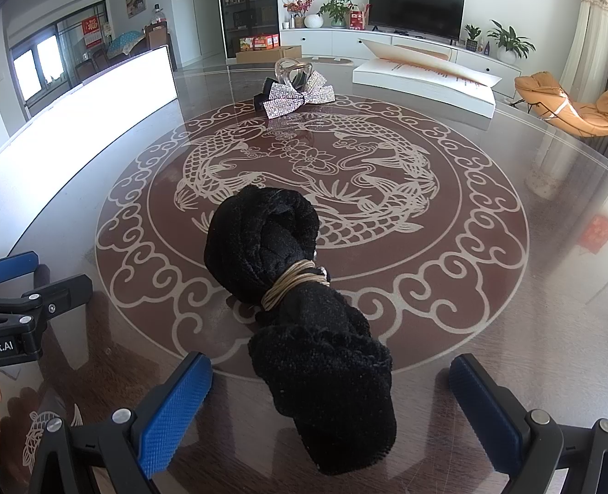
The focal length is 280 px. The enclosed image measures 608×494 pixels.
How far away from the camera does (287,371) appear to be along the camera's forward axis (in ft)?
0.22

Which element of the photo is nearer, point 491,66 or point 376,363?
point 376,363

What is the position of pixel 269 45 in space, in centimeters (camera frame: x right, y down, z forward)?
(-40.8, -212.1, 240.6)

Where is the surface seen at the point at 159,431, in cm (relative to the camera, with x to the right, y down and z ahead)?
(-4.5, 5.3, 6.3)

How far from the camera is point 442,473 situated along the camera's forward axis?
75 millimetres

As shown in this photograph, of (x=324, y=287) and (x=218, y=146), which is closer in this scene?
(x=324, y=287)

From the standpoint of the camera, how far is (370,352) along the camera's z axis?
7.1 cm

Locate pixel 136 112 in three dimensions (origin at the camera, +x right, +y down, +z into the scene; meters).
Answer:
(-0.258, -0.210, 0.341)

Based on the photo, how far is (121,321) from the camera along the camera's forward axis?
13.3 centimetres

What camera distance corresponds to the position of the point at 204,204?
0.19 m

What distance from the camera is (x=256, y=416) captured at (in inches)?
3.93

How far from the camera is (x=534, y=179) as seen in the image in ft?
0.66

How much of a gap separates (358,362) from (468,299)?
9.3 centimetres

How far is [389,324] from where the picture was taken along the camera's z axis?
123 mm

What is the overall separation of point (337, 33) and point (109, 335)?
302.0cm

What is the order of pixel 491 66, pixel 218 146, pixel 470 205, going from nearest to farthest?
pixel 470 205 < pixel 218 146 < pixel 491 66

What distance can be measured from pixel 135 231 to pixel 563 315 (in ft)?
0.95

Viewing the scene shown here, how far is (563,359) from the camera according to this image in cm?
9.5

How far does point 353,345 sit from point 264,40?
3214 mm

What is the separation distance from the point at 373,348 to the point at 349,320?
16 millimetres

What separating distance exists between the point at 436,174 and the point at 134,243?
0.752 ft

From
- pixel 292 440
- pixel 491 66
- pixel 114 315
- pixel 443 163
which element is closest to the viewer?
pixel 292 440

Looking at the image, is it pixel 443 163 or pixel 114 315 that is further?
pixel 443 163
